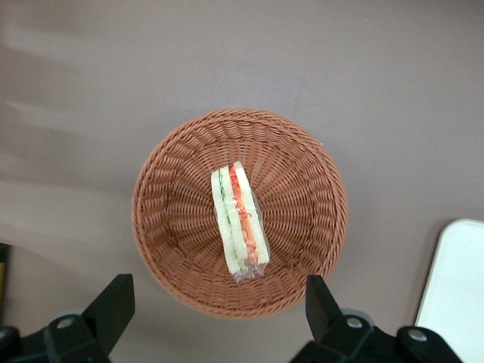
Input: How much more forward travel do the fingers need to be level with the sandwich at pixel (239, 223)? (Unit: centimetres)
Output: 18.6
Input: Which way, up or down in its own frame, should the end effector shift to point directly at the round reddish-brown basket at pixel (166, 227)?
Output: down
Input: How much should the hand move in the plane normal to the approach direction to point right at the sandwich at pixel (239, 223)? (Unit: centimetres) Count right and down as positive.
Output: [0.8, 2.4]
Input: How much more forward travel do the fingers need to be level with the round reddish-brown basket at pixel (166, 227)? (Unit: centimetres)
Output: 27.3
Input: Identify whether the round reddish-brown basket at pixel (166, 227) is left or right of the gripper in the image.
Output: left
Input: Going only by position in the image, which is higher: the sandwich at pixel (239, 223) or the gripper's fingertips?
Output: the sandwich at pixel (239, 223)
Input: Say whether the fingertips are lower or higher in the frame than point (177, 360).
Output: higher
